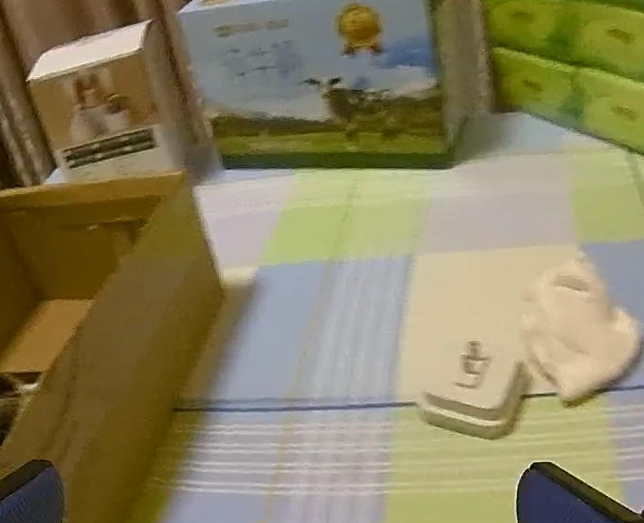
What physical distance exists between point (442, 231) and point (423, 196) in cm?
7.2

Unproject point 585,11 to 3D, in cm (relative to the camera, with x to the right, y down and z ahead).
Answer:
(27.1, -25.8, 64.5)

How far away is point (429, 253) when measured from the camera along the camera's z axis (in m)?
0.619

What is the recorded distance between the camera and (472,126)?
0.804 meters

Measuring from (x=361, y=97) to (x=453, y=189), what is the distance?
135 millimetres

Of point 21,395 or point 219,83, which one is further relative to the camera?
point 219,83

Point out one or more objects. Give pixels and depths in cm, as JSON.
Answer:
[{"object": "crumpled white cloth", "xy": [577, 337], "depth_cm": 45.5}, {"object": "open cardboard box", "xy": [126, 328], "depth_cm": 44.7}, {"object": "flat white case", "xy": [475, 393], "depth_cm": 43.8}, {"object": "checked tablecloth", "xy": [340, 328], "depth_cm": 55.7}]

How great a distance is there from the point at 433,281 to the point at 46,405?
340 mm

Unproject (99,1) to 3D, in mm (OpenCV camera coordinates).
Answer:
(-543, -654, 1584)

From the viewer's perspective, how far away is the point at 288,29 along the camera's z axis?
2.267ft

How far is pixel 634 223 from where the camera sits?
59.5cm

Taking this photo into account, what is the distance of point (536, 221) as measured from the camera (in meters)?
0.628

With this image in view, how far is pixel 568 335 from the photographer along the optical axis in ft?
1.494

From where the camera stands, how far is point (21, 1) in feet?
5.177

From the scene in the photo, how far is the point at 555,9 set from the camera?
67.9 cm

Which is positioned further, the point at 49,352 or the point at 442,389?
the point at 49,352

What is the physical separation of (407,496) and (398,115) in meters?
0.421

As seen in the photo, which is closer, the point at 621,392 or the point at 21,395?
the point at 621,392
